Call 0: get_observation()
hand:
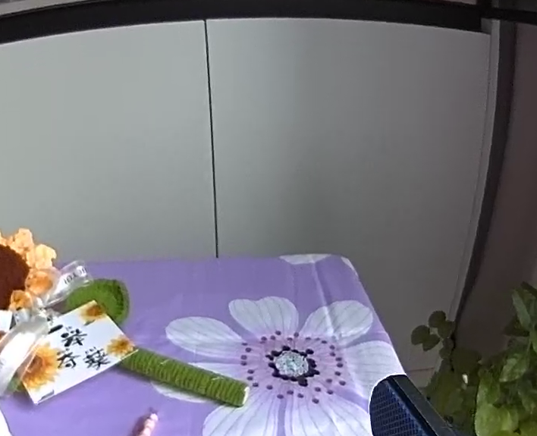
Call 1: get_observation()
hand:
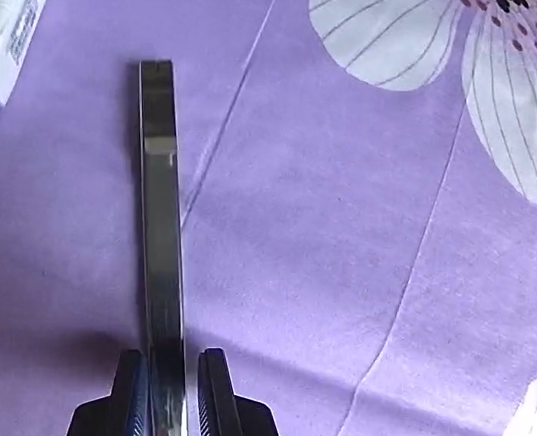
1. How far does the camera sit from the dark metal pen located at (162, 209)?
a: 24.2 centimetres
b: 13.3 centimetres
b
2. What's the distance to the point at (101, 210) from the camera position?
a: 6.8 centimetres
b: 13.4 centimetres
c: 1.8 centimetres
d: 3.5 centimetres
b
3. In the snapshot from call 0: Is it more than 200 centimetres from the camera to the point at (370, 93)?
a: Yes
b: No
b
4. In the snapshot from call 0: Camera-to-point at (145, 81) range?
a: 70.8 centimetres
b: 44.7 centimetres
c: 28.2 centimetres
a
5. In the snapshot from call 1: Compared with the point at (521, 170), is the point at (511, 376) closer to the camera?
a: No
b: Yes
b
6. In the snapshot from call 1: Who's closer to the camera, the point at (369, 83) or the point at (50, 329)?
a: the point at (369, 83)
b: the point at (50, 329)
b
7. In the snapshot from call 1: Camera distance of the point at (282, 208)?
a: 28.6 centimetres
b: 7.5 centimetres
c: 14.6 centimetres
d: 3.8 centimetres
c
